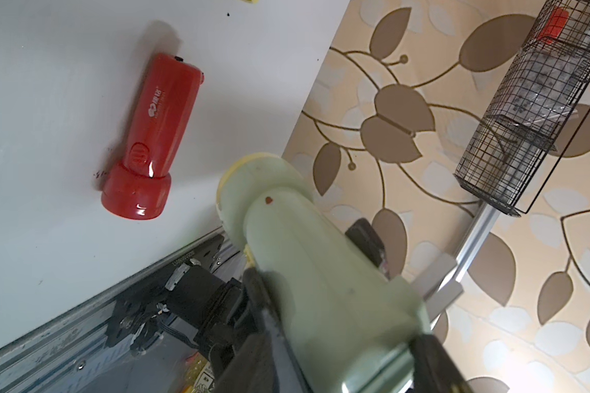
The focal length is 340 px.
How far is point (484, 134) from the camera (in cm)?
62.5
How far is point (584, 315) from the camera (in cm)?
66.9
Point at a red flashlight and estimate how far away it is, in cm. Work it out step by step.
Location: (139, 181)
Endpoints: (126, 217), (184, 63)
Apparent span = sqrt((184 - 126)^2 + (217 - 63)^2) = 165 px
True span ≈ 12.0 cm
Depth = focal length * true span / apparent span = 340 * 12.0 / 165 = 24.7 cm
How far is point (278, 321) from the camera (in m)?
0.139
